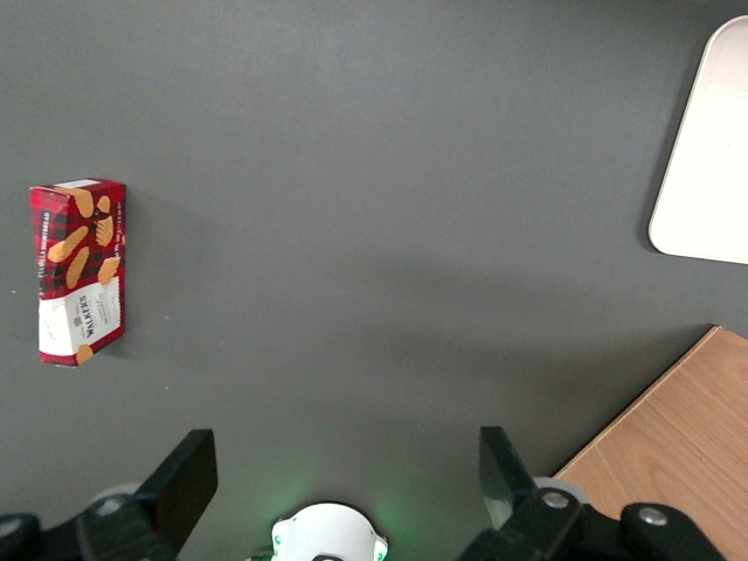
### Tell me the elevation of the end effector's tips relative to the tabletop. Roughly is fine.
The tool tip's height over the tabletop is 17 inches.

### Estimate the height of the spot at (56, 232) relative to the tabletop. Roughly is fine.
The spot at (56, 232) is 4 inches above the tabletop.

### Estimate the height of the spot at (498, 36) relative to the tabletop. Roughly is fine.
The spot at (498, 36) is 0 inches above the tabletop.

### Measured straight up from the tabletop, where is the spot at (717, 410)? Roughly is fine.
Relative to the tabletop, the height of the spot at (717, 410) is 4 inches.

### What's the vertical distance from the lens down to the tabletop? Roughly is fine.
The camera is 22 inches above the tabletop.

